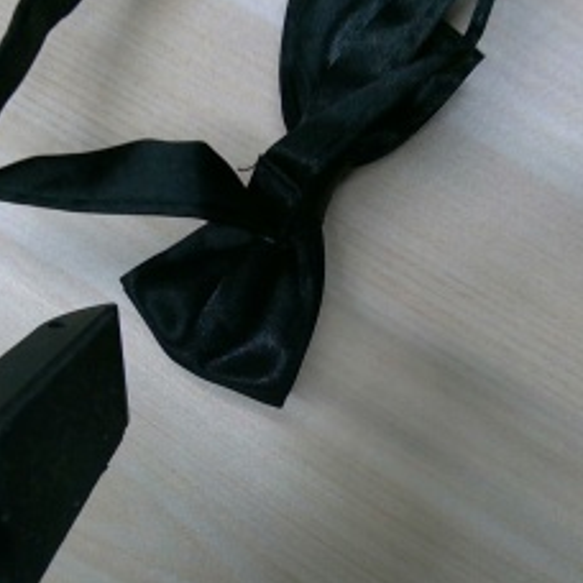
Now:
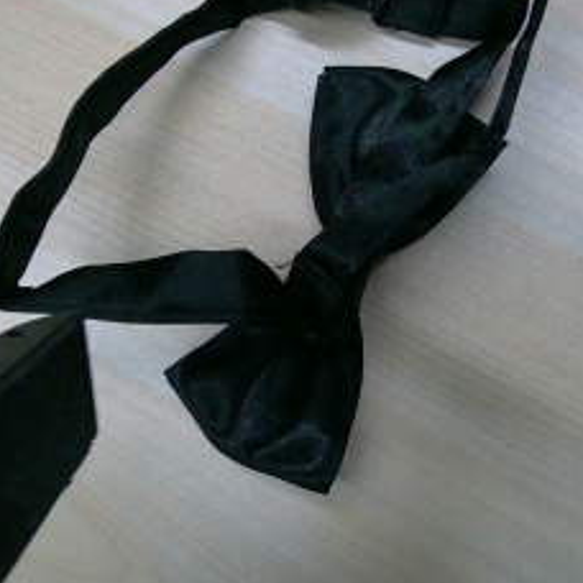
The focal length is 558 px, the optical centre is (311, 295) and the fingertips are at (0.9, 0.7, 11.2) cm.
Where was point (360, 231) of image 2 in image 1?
[324, 133]
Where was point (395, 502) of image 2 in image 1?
[349, 421]
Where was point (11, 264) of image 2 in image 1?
out of view
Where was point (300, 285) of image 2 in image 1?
[261, 189]
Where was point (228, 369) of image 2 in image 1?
[186, 278]
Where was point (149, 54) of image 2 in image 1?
out of view
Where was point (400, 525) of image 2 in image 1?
[353, 444]
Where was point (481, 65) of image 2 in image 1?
out of view
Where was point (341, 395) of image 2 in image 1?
[300, 308]
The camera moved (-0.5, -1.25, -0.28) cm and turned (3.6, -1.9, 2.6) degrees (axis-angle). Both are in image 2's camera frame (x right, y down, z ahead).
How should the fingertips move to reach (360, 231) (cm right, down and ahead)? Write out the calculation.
Match in image 1: (324, 133)
Lens distortion: small
Corrected for the turn = (324, 133) rotated by (-3.6, 1.9, -2.6) degrees = (336, 169)
Parallax in y = 169 - 231 = -62 px
Pixels from centre = 169 - 295 = -126 px
Depth = (focal length · move down - pixels from centre · move ahead) / parallax = (558 · (-1.25) - (-126) · (-0.28)) / (-62) = (-697.5 - 35.28) / (-62) = -732.78 / (-62) = 11.8 cm
Right of the camera = (x - centre x) · depth / focal length = (360 - 311) · 11.8 / 558 = 1.0 cm
Down from the camera = (y - centre y) · depth / focal length = (231 - 295) · 11.8 / 558 = -1.4 cm
Offset = (right, down, depth) - fingertips = (1.0, -1.4, 11.8) - (0.9, 0.7, 11.2) = (0.1, -2.1, 0.6) cm
Would the fingertips close on that exact spot? maybe
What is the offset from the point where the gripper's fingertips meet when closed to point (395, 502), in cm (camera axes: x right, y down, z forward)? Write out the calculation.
Match in image 1: (349, 421)
Lens distortion: small
Corrected for the turn = (349, 421) rotated by (-3.6, 1.9, -2.6) degrees = (375, 457)
Parallax in y = 457 - 502 = -45 px
Pixels from centre = 457 - 295 = 162 px
Depth = (focal length · move down - pixels from centre · move ahead) / parallax = (558 · (-1.25) - 162 · (-0.28)) / (-45) = (-697.5 - (-45.36)) / (-45) = -652.14 / (-45) = 14.5 cm
Right of the camera = (x - centre x) · depth / focal length = (395 - 311) · 14.5 / 558 = 2.2 cm
Down from the camera = (y - centre y) · depth / focal length = (502 - 295) · 14.5 / 558 = 5.4 cm
Offset = (right, down, depth) - fingertips = (2.2, 5.4, 14.5) - (0.9, 0.7, 11.2) = (1.3, 4.7, 3.3) cm
Would the fingertips close on that exact spot? no
